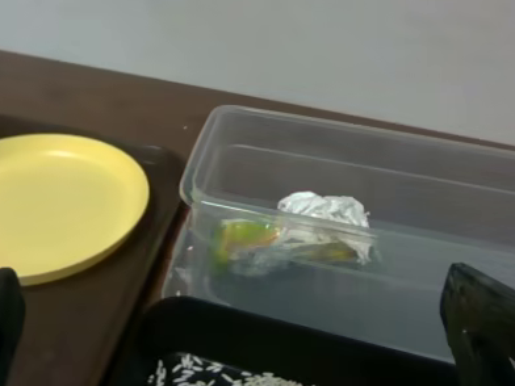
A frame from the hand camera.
<question>the depth at the yellow plate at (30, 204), in cm? Digits only.</question>
<answer>36.1</answer>
<question>Would the gripper have to move left or right to meet the yellow plate?</question>
<answer>left</answer>
